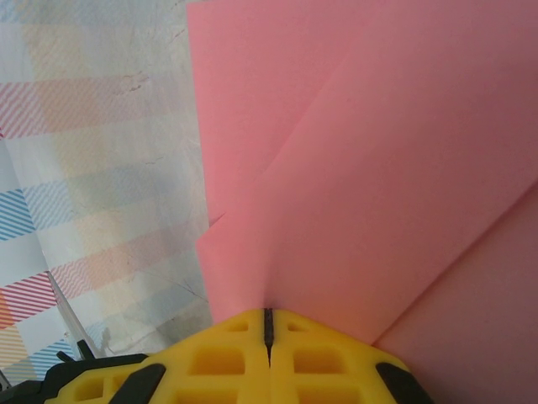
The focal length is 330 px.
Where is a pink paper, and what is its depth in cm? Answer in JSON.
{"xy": [412, 151], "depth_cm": 5.1}
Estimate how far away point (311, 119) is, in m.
0.064
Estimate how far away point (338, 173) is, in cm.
6.3
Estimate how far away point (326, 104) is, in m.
0.060
